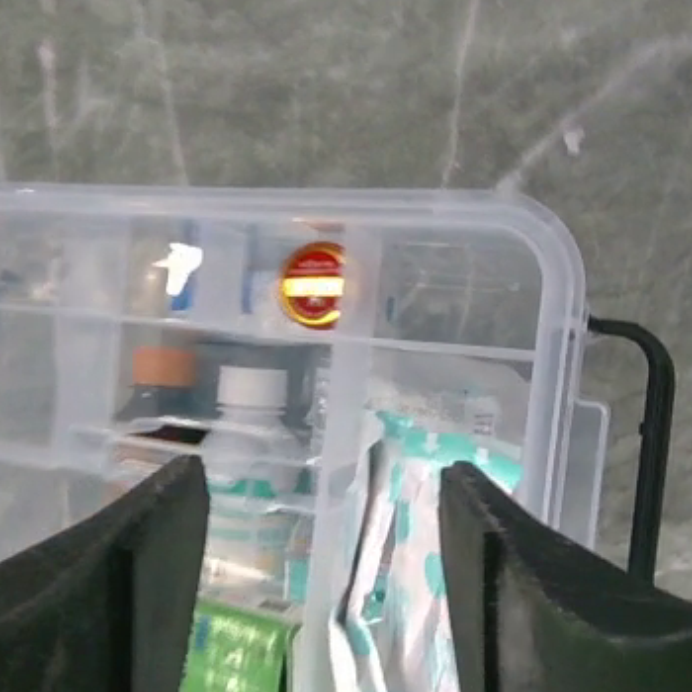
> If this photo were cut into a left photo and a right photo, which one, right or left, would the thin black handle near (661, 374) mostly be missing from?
Left.
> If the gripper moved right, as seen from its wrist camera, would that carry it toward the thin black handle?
Yes.
